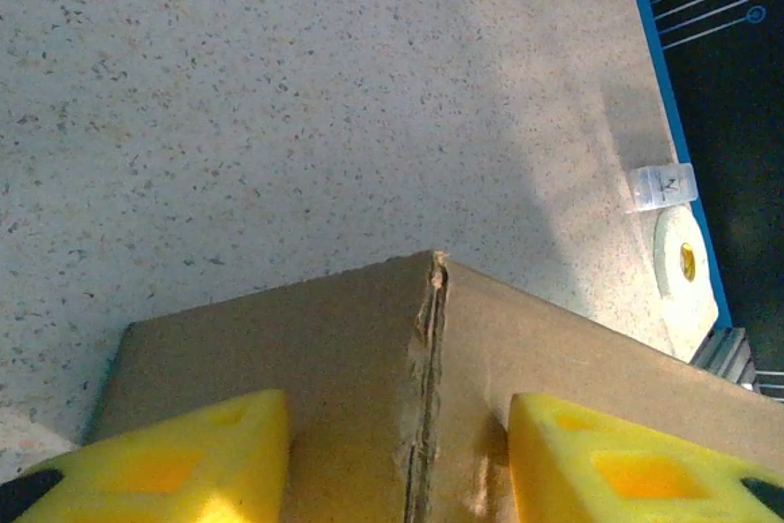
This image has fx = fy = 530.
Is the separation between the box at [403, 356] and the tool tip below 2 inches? Yep.
